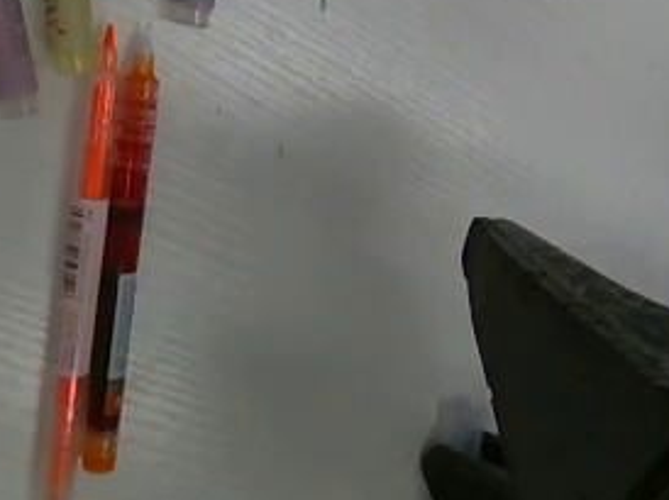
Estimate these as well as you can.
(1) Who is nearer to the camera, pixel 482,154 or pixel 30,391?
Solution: Pixel 30,391.
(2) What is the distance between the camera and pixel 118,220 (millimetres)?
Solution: 246 mm.
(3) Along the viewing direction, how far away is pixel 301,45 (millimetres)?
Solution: 260 mm.
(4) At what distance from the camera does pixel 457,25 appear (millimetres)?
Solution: 280 mm.
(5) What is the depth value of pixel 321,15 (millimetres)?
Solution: 259 mm.
